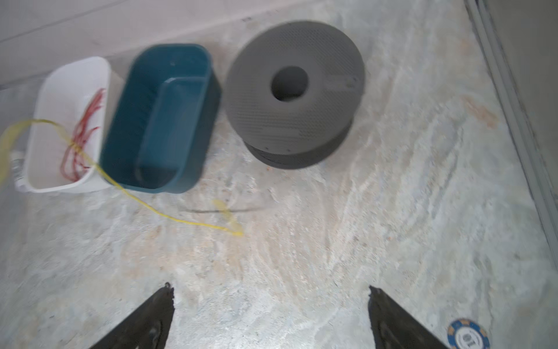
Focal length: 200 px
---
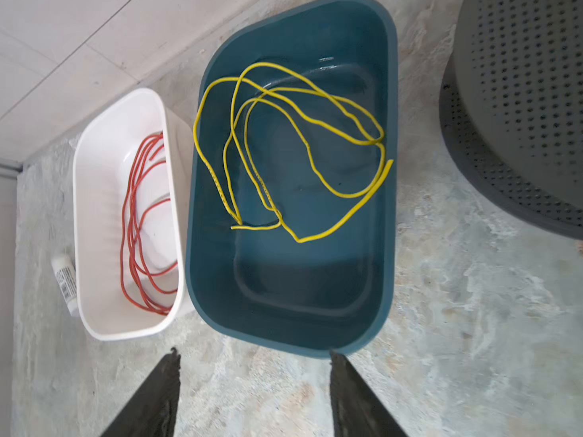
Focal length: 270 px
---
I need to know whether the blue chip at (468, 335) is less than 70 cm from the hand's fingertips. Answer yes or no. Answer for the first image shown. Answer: Yes
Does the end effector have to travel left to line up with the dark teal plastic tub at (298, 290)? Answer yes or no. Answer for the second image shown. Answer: No
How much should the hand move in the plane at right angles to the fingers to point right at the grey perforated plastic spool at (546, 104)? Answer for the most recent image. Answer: 15 cm to the right, 7 cm up
